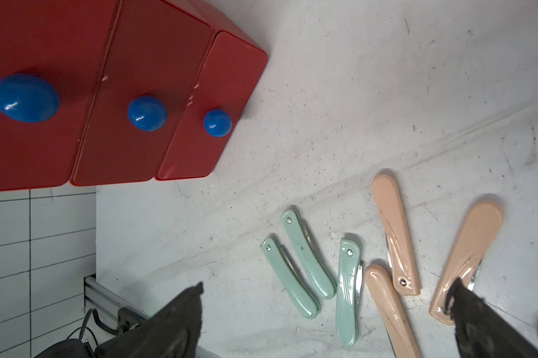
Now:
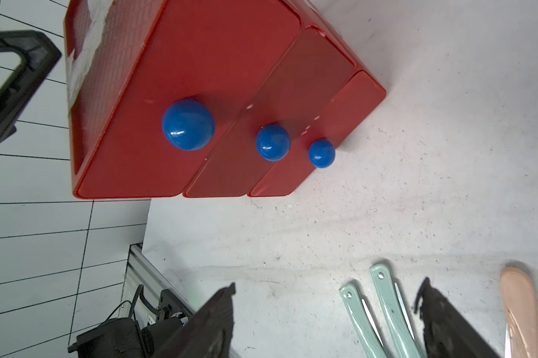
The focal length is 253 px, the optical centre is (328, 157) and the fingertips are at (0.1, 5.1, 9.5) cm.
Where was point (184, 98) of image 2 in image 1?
[12, 73]
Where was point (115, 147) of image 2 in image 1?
out of view
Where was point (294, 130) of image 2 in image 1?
[172, 100]
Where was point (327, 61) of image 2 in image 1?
[169, 22]
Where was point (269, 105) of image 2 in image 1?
[130, 76]
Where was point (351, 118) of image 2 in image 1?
[240, 84]
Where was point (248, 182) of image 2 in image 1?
[148, 164]
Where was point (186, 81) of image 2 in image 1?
[9, 55]
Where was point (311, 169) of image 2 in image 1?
[221, 144]
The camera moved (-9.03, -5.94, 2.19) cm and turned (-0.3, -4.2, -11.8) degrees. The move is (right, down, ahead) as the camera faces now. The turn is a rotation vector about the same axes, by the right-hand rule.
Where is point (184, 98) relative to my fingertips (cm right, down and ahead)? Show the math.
In image 1: (12, 73)
Lens distortion: small
Without the rotation = (12, 73) rotated by (0.3, 4.2, 11.8) degrees = (76, 22)
Shift in x = 76 − 184 = -108 px
Pixels from centre = 76 − 328 = -252 px
Depth = (focal length × move right − pixels from centre × move ahead) ÷ shift = (253 × (-9.03) − (-252) × 2.19) ÷ (-108) = (-2284.59 − (-551.88)) ÷ (-108) = -1732.71 ÷ (-108) = 16.0 cm
Right of the camera ≈ -9.1 cm
Down from the camera ≈ -3.5 cm
Offset = (right, down, depth) − fingertips = (-9.1, -3.5, 16.0) − (0.1, 5.1, 9.5) = (-9.2, -8.6, 6.5) cm
Is that point where the fingertips would close? no
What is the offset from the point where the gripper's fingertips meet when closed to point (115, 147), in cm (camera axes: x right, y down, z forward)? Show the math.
In image 1: out of view, so can't triangulate
Depth by eye ≈ 16.5 cm
Right of the camera = (x − centre x) × depth ÷ focal length = (115 − 328) × 16.5 ÷ 253 = -13.9 cm
Down from the camera = (y − centre y) × depth ÷ focal length = (147 − 157) × 16.5 ÷ 253 = -0.7 cm
Offset = (right, down, depth) − fingertips = (-13.9, -0.7, 16.5) − (0.1, 5.1, 9.5) = (-14.0, -5.8, 7.0) cm
Is that point where the fingertips would close? no
